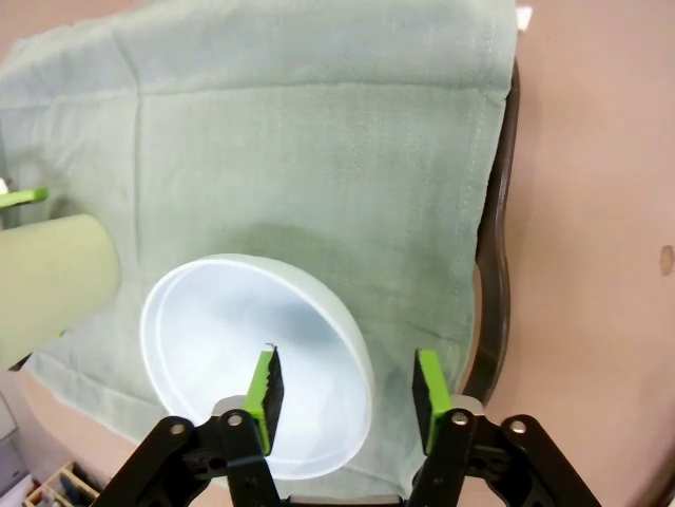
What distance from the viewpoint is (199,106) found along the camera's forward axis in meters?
0.180

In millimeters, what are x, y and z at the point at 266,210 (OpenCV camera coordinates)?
(-36, -24, 186)

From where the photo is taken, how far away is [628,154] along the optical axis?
0.444ft

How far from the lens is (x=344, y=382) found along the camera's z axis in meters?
0.163

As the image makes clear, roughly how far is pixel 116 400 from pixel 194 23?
10.96 inches

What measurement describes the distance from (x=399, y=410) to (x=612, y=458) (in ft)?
0.495

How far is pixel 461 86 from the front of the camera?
0.137 m

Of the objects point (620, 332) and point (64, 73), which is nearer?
point (620, 332)

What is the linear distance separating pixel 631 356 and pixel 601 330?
2.8cm

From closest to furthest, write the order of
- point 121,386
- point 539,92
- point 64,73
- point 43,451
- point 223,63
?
1. point 539,92
2. point 223,63
3. point 64,73
4. point 121,386
5. point 43,451

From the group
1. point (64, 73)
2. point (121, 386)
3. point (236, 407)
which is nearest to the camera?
point (236, 407)

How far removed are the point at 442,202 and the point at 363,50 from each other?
0.241ft

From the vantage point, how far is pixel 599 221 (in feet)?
0.487

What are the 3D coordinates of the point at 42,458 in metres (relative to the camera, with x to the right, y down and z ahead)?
(-2.934, 1.969, 2.584)

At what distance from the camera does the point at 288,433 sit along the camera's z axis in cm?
17.4

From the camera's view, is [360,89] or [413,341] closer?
[360,89]

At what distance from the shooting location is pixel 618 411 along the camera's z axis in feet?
0.554

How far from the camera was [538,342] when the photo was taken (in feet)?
0.568

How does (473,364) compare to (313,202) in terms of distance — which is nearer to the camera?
(473,364)

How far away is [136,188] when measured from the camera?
20.6 cm

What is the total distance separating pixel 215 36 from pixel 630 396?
0.293 metres

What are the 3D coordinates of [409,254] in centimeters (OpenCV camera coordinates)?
(3.2, -0.3, 17.4)

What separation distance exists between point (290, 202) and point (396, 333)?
8.2cm
